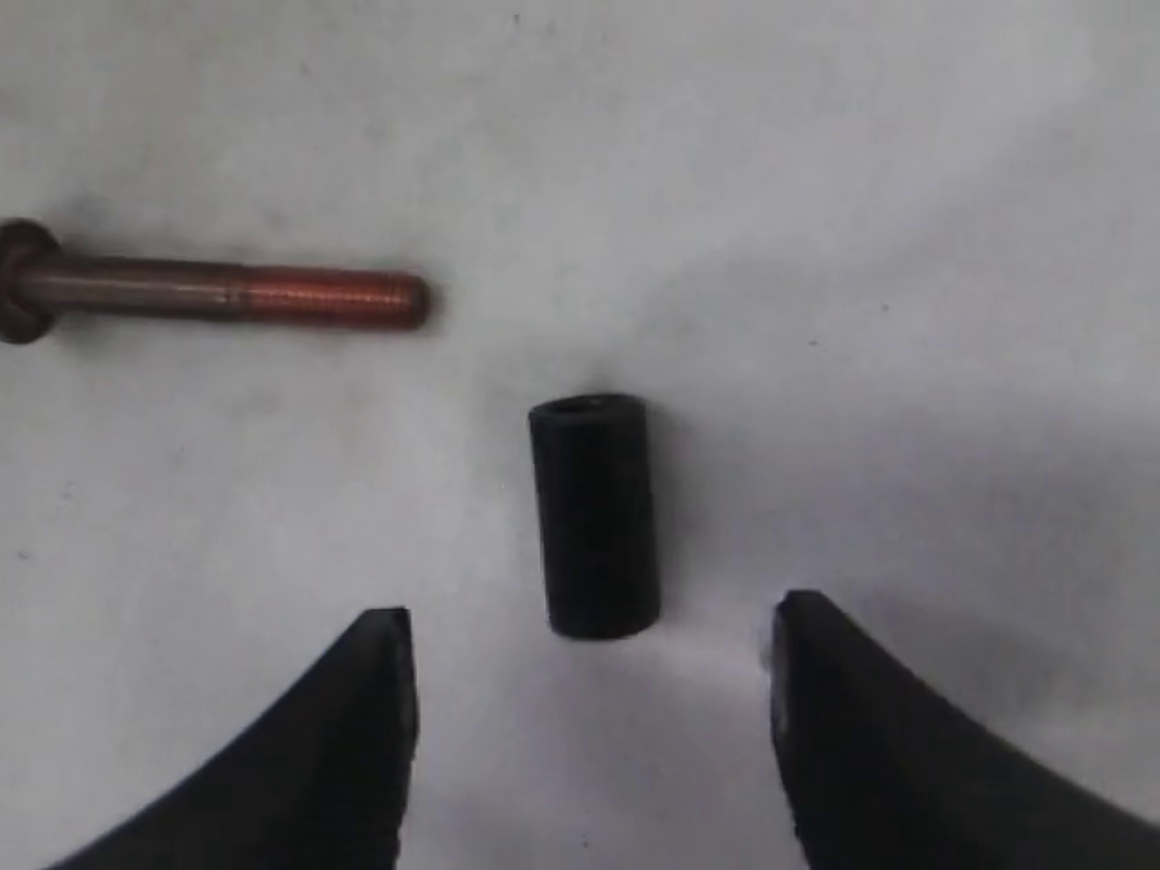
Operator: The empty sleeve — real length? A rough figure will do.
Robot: Around 4 cm.
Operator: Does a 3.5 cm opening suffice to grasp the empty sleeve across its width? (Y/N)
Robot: Y.
